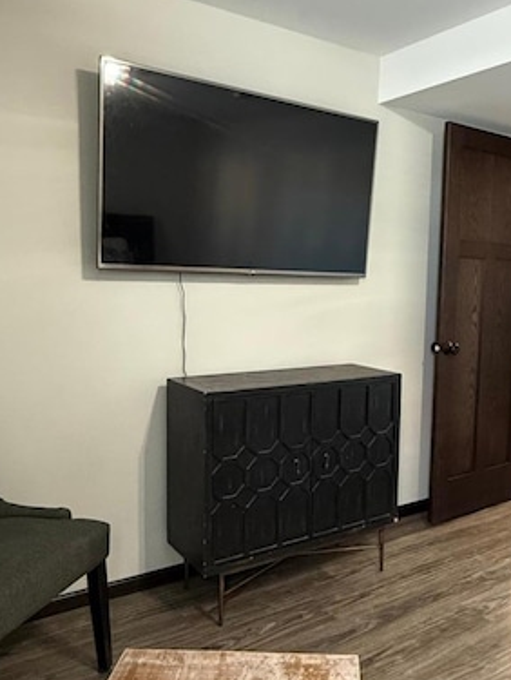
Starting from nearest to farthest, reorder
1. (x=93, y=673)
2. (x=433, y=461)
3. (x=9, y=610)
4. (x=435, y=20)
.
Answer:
(x=9, y=610) → (x=93, y=673) → (x=435, y=20) → (x=433, y=461)

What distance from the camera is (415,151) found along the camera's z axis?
340 cm

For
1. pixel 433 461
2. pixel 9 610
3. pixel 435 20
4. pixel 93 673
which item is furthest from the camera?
pixel 433 461

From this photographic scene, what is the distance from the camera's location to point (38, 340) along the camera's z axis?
101 inches

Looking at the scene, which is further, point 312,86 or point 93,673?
point 312,86

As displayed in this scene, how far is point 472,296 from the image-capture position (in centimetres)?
344

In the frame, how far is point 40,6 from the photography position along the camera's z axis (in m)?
2.47

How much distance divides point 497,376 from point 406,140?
4.68ft

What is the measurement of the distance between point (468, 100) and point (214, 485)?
85.5 inches

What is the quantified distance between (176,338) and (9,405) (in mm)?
687

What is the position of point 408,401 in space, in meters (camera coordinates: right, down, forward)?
(0.87, 0.34, 3.53)

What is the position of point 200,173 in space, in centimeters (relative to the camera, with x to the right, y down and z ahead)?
(-20, -66, 263)

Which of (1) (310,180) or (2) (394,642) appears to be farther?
(1) (310,180)

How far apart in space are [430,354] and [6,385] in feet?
7.21

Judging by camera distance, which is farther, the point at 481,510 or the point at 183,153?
the point at 481,510

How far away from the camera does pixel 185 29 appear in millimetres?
2730

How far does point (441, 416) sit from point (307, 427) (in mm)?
1058

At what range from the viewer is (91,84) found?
2554 mm

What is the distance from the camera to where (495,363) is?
3621 mm

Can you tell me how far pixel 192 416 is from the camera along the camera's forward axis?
8.35ft

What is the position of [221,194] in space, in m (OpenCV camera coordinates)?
(-0.12, -0.59, 2.70)

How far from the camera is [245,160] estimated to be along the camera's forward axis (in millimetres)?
2729

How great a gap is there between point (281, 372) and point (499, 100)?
1675 mm
